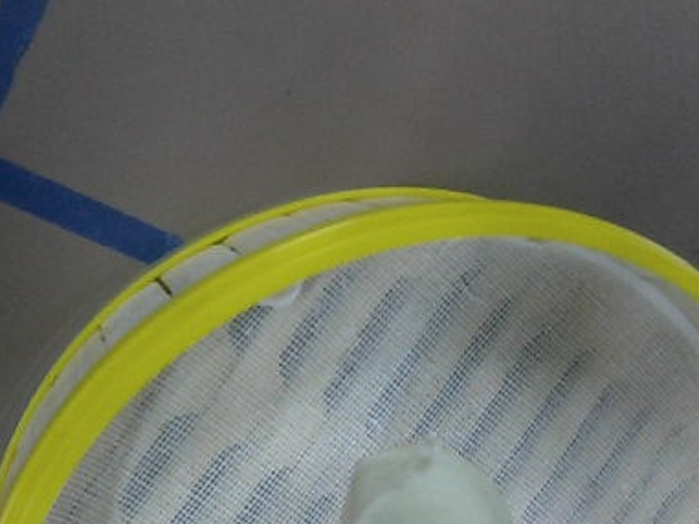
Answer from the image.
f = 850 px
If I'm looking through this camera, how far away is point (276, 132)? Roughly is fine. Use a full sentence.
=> From the lens, point (276, 132) is about 0.23 meters away.
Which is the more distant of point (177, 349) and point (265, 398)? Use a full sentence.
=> Out of point (177, 349) and point (265, 398), the one further from the camera is point (265, 398).
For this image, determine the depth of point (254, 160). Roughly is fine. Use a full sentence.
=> The estimated depth of point (254, 160) from the camera is 0.23 meters.
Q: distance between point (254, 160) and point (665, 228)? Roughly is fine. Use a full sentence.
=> The real-world distance between point (254, 160) and point (665, 228) is approximately 0.13 meters.
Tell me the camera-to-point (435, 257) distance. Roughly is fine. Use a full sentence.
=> Seen from the camera, point (435, 257) lies at a depth of 0.22 meters.
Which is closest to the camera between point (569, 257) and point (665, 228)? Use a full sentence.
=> Checking point (569, 257) against point (665, 228), the one with less depth is point (569, 257).
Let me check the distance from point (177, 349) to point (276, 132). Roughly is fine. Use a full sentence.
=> The distance of point (177, 349) from point (276, 132) is about 0.08 meters.
